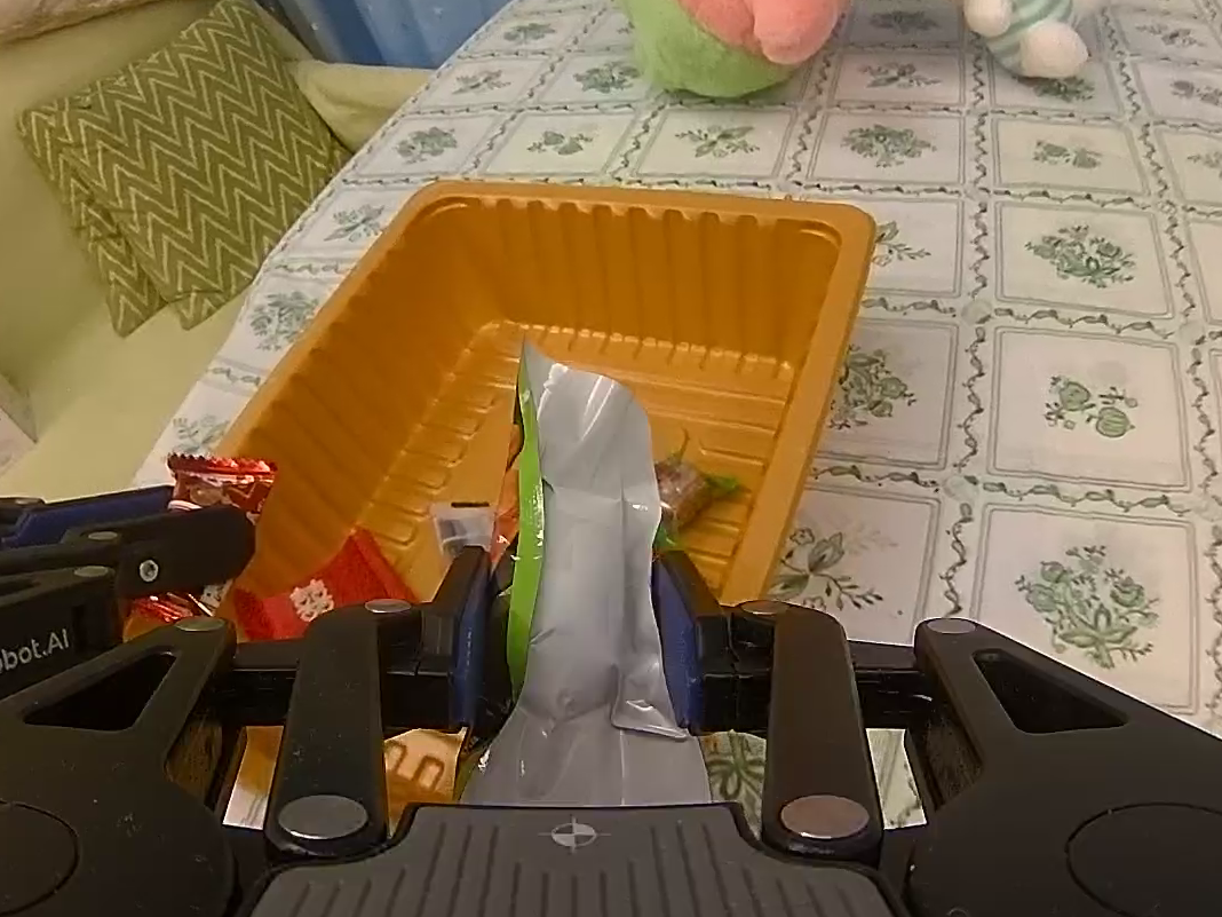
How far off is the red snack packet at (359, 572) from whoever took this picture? 30.9 cm
